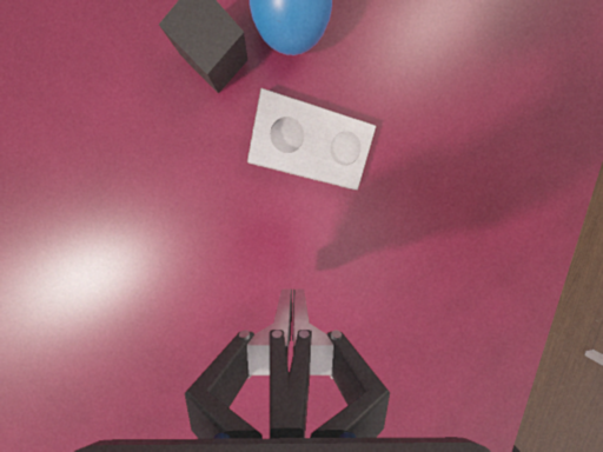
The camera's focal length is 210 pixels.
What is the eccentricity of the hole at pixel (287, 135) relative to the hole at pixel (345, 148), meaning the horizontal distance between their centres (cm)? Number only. 4.0
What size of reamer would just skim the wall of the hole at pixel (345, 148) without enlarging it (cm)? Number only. 2.2
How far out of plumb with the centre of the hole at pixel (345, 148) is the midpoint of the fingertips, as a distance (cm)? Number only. 10.6
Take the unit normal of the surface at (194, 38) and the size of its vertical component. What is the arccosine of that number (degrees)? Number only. 0
